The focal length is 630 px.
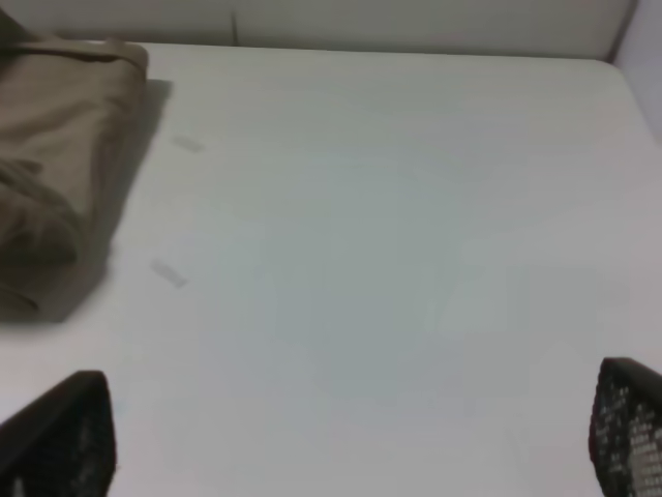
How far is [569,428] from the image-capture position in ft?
1.295

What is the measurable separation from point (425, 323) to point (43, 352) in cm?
25.3

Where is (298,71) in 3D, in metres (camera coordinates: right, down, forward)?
(-0.035, -0.178, 0.637)

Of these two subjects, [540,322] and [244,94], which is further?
[244,94]

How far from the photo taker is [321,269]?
469 mm

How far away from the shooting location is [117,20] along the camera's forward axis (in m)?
0.658

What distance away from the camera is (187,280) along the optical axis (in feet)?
1.491

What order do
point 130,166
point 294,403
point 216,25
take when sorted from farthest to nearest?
point 216,25, point 130,166, point 294,403

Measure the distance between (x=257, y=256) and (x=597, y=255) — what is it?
26.3cm

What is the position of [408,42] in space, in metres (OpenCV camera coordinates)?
(0.080, -0.220, 0.678)

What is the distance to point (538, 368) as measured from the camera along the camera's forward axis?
42.2cm

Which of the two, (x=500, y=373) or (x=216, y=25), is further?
(x=216, y=25)

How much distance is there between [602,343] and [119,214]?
1.204 feet

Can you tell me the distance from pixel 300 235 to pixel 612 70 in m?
0.406

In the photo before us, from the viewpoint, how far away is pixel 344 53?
664mm

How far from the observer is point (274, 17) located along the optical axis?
65.6 cm

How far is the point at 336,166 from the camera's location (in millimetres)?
547

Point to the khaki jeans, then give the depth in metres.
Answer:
[52,136], 0.510 metres
